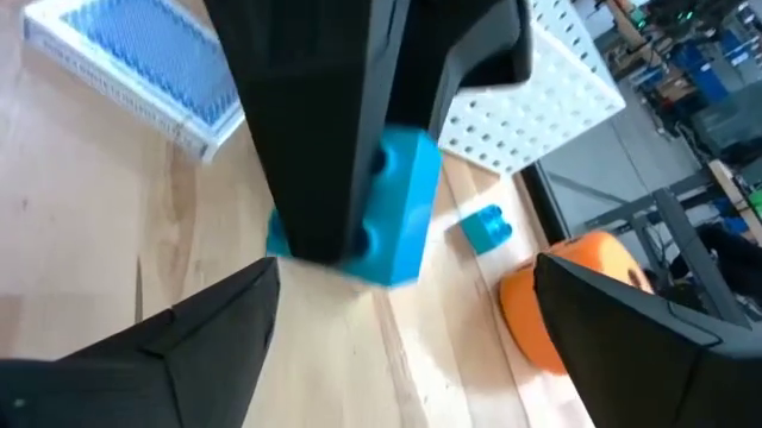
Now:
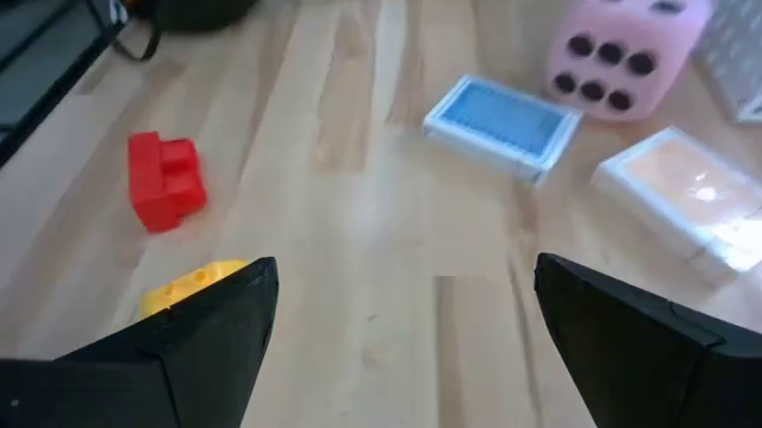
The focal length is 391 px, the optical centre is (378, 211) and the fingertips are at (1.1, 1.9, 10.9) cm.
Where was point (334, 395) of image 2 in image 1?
out of view
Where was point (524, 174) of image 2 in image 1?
[187, 141]
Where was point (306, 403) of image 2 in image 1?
out of view
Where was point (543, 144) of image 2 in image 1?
[216, 110]
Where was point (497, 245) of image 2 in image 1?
[129, 243]
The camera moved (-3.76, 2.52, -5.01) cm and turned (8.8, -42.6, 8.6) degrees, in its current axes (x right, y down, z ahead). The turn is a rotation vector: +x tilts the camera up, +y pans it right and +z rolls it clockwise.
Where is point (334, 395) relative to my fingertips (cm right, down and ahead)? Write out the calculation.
Same point in image 1: out of view, so can't triangulate
Depth by eye: about 18.6 cm
Right of the camera = (x - centre x) * depth / focal length = (334 - 378) * 18.6 / 391 = -2.1 cm
Down from the camera = (y - centre y) * depth / focal length = (395 - 211) * 18.6 / 391 = 8.8 cm
From the fingertips = (right, down, depth) - fingertips = (-2.1, 8.8, 18.6) - (1.1, 1.9, 10.9) = (-3.2, 6.9, 7.7) cm
Between the fingers? no
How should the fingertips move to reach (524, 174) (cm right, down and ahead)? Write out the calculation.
Same point in image 1: (187, 141)
Lens distortion: small
Corrected for the turn = (187, 141) rotated by (-8.8, 42.6, -8.6) degrees = (491, 212)
Disparity in y = 212 - 174 = 38 px
Pixels from centre = 212 - 211 = 1 px
Depth = (focal length * move down - pixels from centre * move ahead) / disparity = (391 * 2.52 - 1 * (-5.01)) / 38 = (985.32 - (-5.01)) / 38 = 990.33 / 38 = 26.1 cm
Right of the camera = (x - centre x) * depth / focal length = (524 - 378) * 26.1 / 391 = 9.7 cm
Down from the camera = (y - centre y) * depth / focal length = (174 - 211) * 26.1 / 391 = -2.5 cm
From the fingertips = (right, down, depth) - fingertips = (9.7, -2.5, 26.1) - (1.1, 1.9, 10.9) = (8.6, -4.4, 15.2) cm
Between the fingers? no
